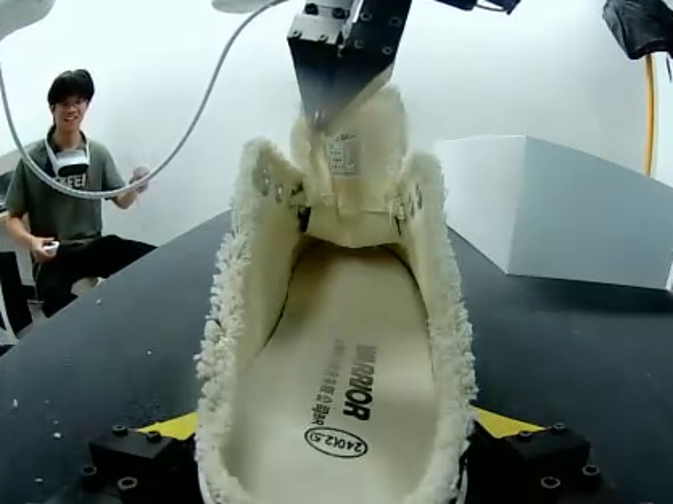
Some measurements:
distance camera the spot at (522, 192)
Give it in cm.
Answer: 28.9
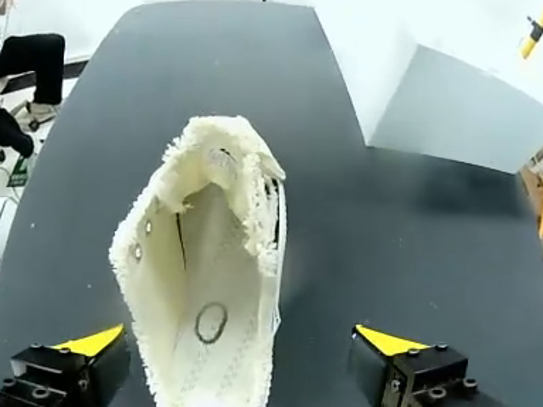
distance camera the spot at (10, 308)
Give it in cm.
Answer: 18.4
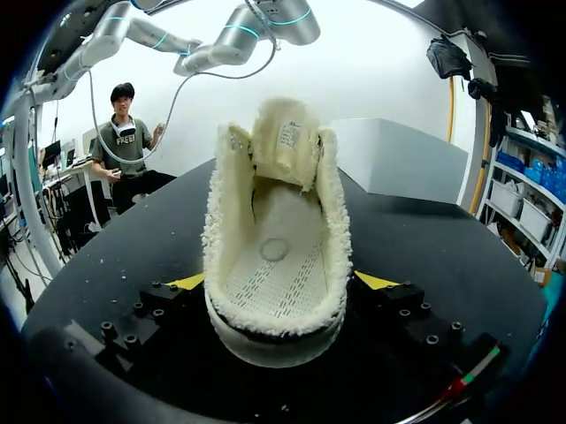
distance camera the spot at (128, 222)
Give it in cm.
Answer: 17.6
